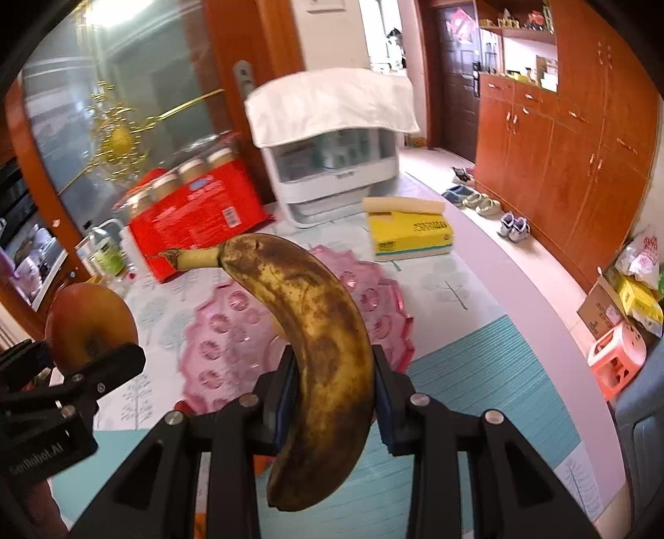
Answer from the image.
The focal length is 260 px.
Please determine whether pixel column 205, row 157 is closer to the camera than pixel column 494, row 314.
a) Yes b) No
-> b
Which lies at the greater depth: pixel column 369, row 471 or pixel column 414, row 150?
a) pixel column 369, row 471 b) pixel column 414, row 150
-> b
what is distance of pixel column 335, row 426 to the camera
a) 5.3 centimeters b) 12.8 centimeters c) 8.2 centimeters
-> c
Need depth of pixel column 213, row 277 from the camera.
a) 85.8 centimeters b) 45.9 centimeters
-> b
Could you estimate how far pixel column 155, row 131 is from the camera?
a) 87.5 centimeters b) 42.2 centimeters c) 181.5 centimeters d) 376.5 centimeters
-> b
What distance separates pixel column 414, row 150 from pixel column 335, row 426?
a) 325.6 centimeters b) 217.6 centimeters c) 145.4 centimeters
-> a
Find the real distance, not the image one, between pixel column 213, row 277 and pixel column 205, row 157.
a) 26.0 centimeters b) 53.1 centimeters c) 37.2 centimeters
-> a
